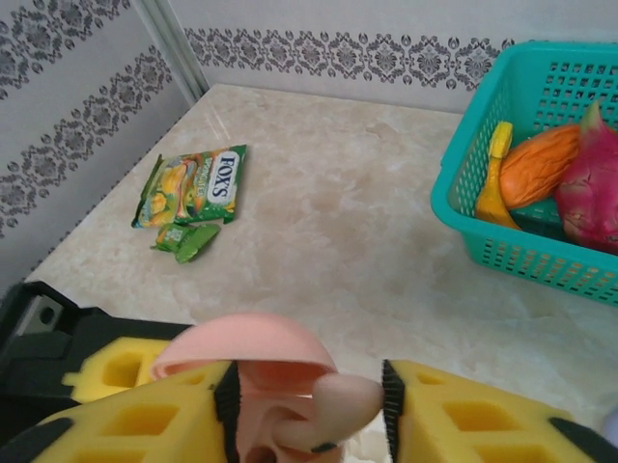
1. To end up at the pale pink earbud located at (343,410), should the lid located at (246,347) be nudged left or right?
right
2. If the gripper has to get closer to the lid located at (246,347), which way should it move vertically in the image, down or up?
up
